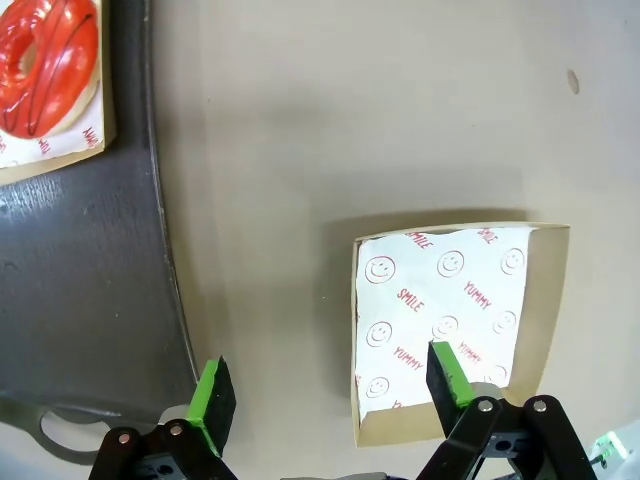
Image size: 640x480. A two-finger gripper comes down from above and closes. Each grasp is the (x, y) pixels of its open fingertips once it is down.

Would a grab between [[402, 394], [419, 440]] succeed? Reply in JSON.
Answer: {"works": true}

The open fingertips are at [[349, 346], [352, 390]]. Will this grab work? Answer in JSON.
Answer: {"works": false, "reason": "too_narrow"}

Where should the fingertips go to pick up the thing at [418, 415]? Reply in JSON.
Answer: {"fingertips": [[328, 369], [375, 354]]}

